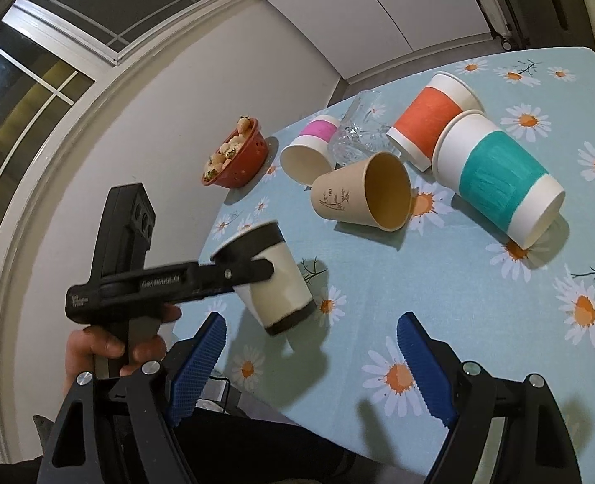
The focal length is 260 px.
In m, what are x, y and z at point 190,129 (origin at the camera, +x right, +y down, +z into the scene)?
(-0.379, -0.400, 0.792)

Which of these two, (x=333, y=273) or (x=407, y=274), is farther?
(x=333, y=273)

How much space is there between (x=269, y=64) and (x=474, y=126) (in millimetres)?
1233

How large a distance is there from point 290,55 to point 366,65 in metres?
0.483

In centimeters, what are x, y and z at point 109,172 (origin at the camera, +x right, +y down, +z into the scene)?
(-56.9, -21.4, 60.1)

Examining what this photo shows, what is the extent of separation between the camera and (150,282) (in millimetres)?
149

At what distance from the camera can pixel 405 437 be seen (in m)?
0.132

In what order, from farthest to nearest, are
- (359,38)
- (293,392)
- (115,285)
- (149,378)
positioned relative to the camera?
1. (359,38)
2. (293,392)
3. (115,285)
4. (149,378)

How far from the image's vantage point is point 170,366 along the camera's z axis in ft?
0.234

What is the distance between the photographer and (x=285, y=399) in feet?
0.724

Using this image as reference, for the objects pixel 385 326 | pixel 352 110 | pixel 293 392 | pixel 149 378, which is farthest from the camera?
pixel 352 110

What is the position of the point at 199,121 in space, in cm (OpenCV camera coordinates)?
(-36.0, -44.0, 81.3)

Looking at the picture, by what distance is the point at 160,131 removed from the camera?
71.3cm

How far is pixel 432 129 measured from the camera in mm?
191

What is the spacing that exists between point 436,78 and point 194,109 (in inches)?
33.88

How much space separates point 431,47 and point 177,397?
1654mm

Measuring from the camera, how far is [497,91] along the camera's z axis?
0.653 feet

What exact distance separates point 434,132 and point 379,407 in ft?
0.773

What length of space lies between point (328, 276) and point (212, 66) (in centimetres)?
102.6

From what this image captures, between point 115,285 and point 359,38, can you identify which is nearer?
point 115,285

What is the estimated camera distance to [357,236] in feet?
0.854

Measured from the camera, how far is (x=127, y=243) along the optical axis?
0.556ft

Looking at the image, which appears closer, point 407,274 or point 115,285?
point 115,285
